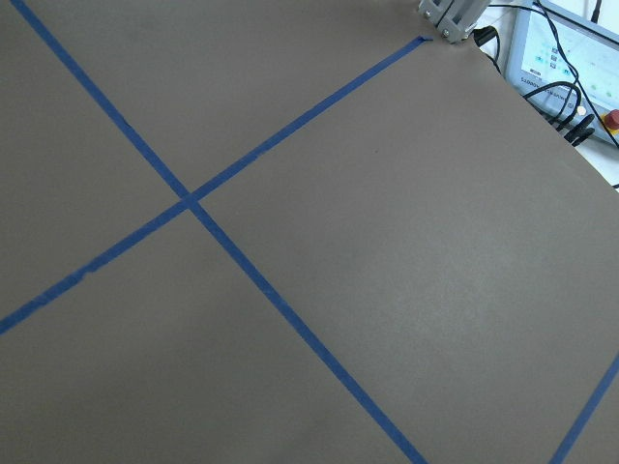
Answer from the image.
Of the surface at <73, 157> and the surface at <597, 291>, is the latter farther from the camera?
A) Yes
B) No
Answer: A) Yes
What's the distance to the surface at <325, 78> from the camera position?
A) 681 mm
B) 484 mm
Answer: B) 484 mm
Depth to the surface at <435, 169>, please.
A) 68 mm
B) 130 mm
C) 249 mm
D) 478 mm
Answer: D) 478 mm
If I drew a straight line from the surface at <193, 74> to the surface at <221, 233>, how long would it be?
A) 317 mm
B) 594 mm
C) 169 mm
D) 1112 mm
Answer: C) 169 mm
